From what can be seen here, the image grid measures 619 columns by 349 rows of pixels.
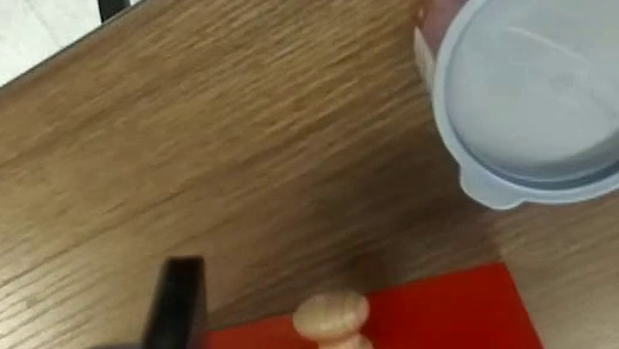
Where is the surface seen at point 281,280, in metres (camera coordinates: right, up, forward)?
(-0.010, -0.038, 0.314)

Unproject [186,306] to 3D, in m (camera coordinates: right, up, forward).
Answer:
(-0.020, -0.021, 0.139)

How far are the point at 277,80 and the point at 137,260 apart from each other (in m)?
0.084

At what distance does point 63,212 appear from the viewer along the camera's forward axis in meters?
0.308

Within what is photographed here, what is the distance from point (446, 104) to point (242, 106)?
105 millimetres

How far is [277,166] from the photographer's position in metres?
0.299

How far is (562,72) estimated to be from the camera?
0.635ft

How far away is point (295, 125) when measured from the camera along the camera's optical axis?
294mm

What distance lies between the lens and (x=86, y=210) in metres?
0.307

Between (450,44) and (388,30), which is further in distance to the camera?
(388,30)

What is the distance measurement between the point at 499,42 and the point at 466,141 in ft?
0.085

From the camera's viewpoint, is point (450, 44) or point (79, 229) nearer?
point (450, 44)

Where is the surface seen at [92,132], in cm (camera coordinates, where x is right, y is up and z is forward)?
(-7.4, 1.4, 29.6)

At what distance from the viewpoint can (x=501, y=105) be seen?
19.7cm

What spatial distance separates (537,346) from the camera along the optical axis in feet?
0.808

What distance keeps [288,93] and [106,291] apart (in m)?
0.101

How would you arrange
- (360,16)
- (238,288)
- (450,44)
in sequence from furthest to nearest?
1. (238,288)
2. (360,16)
3. (450,44)

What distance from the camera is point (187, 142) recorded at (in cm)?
29.7

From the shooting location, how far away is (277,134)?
0.295m

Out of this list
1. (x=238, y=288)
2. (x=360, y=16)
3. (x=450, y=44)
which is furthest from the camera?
(x=238, y=288)

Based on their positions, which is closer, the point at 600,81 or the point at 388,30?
the point at 600,81

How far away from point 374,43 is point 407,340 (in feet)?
0.313

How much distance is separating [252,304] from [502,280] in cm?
9.0
